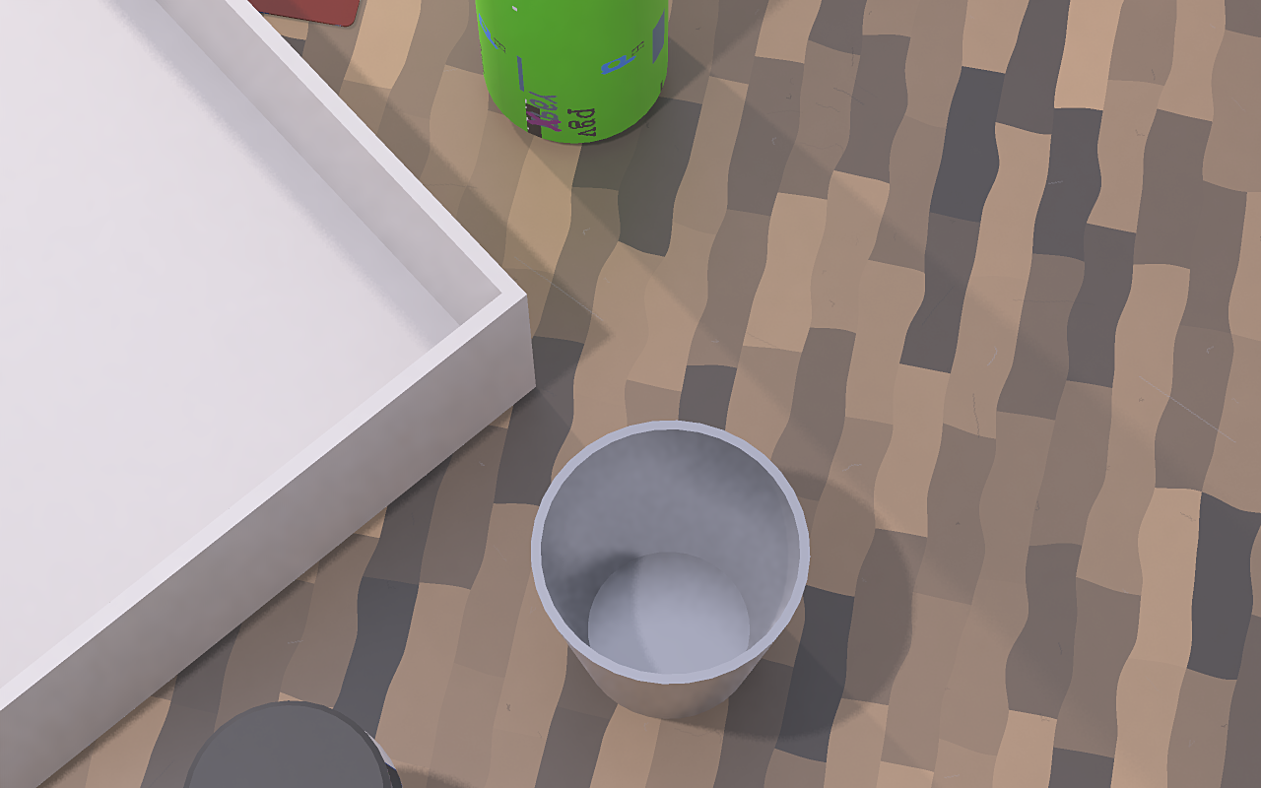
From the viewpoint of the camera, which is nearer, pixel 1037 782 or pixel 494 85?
pixel 1037 782

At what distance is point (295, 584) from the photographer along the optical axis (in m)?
0.928

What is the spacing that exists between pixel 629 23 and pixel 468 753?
24.2 centimetres

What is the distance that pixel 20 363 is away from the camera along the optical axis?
95.6 cm

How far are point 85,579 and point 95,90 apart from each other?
183mm

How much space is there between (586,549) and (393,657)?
0.076 m

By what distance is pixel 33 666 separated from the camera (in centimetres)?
84.0

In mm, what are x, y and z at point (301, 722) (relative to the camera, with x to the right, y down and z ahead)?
(-94, 94, 803)

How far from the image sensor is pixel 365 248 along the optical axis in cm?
97.2

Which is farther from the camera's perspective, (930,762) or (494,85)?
(494,85)

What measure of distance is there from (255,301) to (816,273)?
192mm

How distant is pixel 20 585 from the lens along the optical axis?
92.5 centimetres

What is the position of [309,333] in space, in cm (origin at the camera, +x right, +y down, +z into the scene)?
(-10.9, -2.1, 95.9)

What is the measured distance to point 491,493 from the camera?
94.0 cm

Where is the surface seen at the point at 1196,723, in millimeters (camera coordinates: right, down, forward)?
(182, 106, 908)

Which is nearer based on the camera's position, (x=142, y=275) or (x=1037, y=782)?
(x=1037, y=782)

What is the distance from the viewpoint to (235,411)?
0.949 meters

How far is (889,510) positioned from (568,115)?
17.4 cm

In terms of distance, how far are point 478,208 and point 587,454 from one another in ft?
0.503

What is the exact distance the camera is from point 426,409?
2.945 feet

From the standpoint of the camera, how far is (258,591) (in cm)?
91.3
